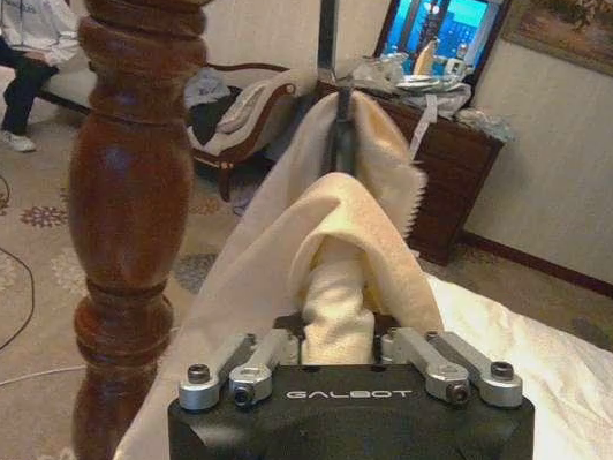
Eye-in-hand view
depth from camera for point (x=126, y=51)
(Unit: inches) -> 9.5
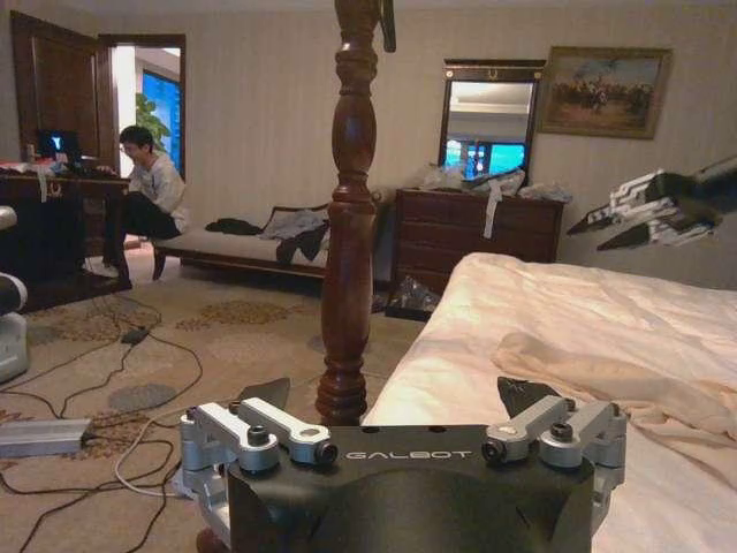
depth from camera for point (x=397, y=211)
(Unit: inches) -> 133.5
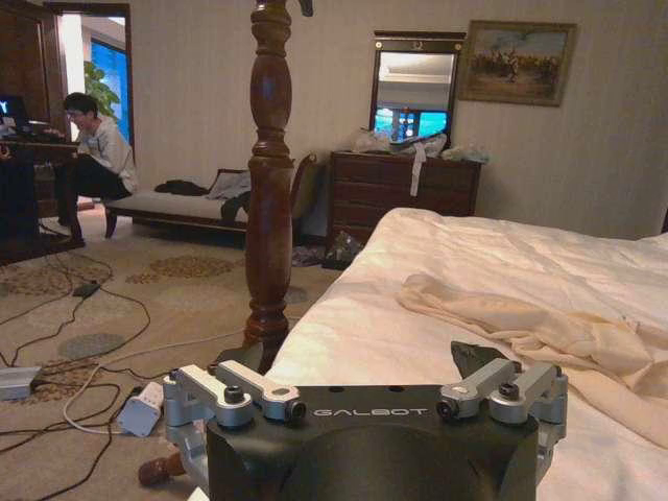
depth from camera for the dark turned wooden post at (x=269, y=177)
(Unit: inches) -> 31.5
